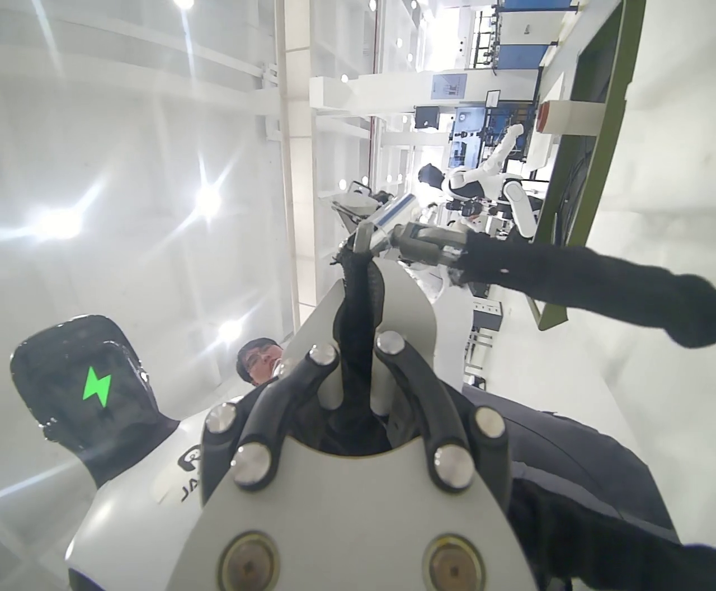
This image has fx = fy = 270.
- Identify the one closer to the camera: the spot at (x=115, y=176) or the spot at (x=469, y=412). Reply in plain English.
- That would be the spot at (x=469, y=412).
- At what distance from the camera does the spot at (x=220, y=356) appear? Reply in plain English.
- 4.61 meters from the camera.
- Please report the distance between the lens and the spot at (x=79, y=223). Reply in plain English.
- Looks like 2.90 meters.
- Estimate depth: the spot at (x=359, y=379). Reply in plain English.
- 0.12 meters from the camera.
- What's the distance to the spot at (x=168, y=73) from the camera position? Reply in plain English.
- Close to 3.39 meters.
